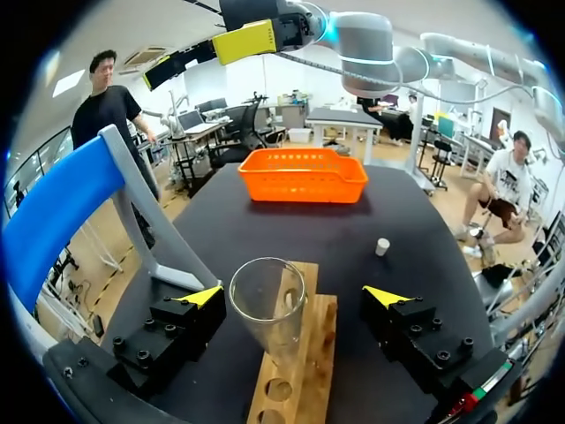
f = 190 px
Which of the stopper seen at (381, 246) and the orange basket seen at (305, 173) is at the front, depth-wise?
stopper
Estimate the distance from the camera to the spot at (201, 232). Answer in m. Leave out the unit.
0.38
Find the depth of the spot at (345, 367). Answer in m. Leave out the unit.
0.17
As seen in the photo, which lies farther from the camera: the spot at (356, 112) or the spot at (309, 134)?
spot at (309, 134)
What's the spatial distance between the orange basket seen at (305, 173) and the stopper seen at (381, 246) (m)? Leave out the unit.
0.21
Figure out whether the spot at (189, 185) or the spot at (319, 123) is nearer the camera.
spot at (319, 123)
